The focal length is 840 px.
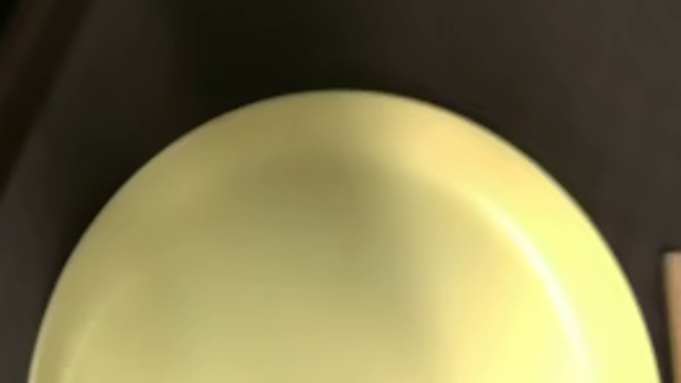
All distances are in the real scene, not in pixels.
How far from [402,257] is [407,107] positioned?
0.045 m

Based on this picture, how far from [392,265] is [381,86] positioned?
0.186 feet

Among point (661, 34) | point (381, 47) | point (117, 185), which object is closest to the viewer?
point (117, 185)

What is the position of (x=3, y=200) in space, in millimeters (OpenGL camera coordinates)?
(-91, -2, -216)

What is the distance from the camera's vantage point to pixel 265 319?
240mm

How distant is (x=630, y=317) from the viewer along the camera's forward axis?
0.912 ft

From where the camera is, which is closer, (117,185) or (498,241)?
(117,185)

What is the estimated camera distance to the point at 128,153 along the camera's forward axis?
0.766 ft

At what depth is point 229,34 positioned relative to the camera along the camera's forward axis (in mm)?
256

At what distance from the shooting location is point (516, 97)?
0.294 m

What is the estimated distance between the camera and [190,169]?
0.234m

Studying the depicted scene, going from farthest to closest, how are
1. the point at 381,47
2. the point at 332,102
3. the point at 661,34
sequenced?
the point at 661,34, the point at 381,47, the point at 332,102

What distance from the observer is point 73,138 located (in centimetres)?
22.8

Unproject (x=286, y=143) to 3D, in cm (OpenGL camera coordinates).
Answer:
(-1.7, 1.4, -25.0)

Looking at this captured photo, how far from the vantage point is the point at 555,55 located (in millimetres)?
304

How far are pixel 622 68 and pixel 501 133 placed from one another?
0.056 m

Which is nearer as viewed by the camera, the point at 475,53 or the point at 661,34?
the point at 475,53

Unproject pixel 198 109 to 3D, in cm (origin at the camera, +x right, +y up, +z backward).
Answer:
(-4.2, 2.4, -24.6)

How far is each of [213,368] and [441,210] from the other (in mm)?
88

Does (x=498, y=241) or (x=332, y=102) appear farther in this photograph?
(x=498, y=241)

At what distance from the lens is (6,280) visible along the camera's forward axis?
212 mm

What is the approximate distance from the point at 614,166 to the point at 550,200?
40 millimetres

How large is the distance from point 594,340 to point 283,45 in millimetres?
134
